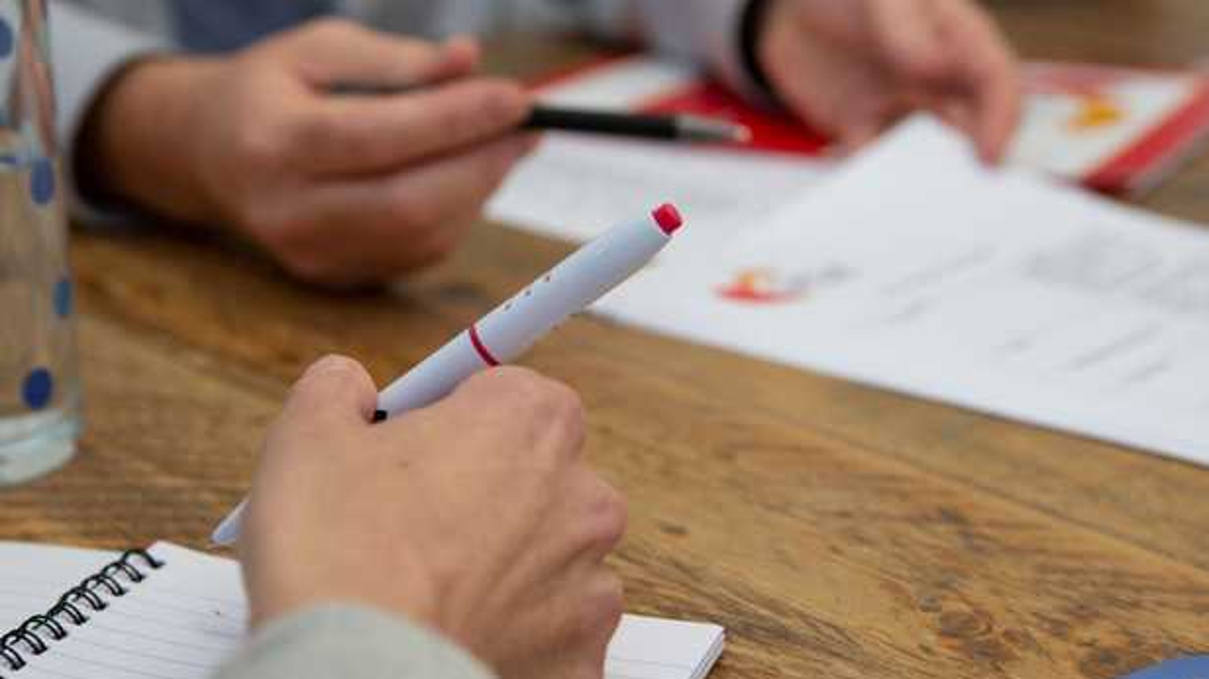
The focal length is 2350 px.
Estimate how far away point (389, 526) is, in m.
0.48
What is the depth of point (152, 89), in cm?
77.7
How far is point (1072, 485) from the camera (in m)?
0.61
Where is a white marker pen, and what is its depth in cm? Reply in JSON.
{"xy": [521, 322], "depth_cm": 53.8}
